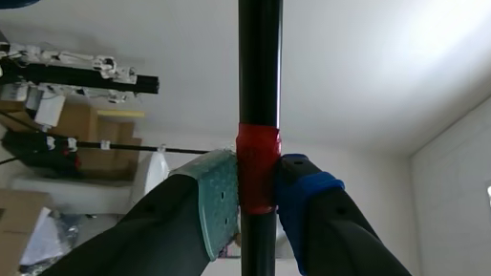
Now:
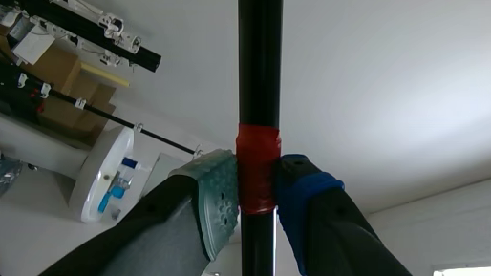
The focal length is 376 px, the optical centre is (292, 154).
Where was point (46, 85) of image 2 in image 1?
[71, 139]
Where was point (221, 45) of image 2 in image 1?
[206, 45]
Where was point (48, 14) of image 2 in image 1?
[50, 77]
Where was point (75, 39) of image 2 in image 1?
[81, 90]
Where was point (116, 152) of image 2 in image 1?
[153, 177]
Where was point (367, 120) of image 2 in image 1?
[370, 65]
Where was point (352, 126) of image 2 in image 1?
[359, 76]
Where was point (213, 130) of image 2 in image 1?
[234, 128]
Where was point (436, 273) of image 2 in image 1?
[490, 189]
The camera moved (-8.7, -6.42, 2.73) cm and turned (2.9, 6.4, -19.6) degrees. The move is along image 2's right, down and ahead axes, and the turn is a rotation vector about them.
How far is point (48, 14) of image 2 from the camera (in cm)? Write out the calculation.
Same point in image 1: (50, 77)
Lens distortion: too large to triangulate
Estimated depth ≈ 159.6 cm
